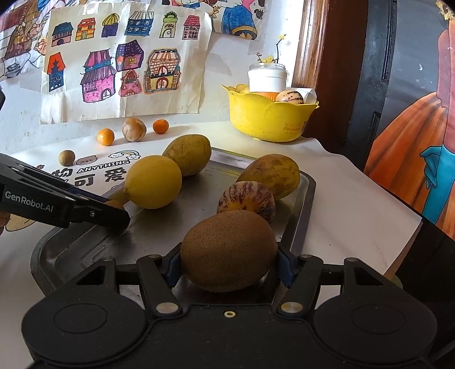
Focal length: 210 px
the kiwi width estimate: 5.4 centimeters
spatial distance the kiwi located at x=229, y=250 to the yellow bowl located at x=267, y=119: 33.7 centimeters
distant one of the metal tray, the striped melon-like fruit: the metal tray
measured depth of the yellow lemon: 19.1 centimeters
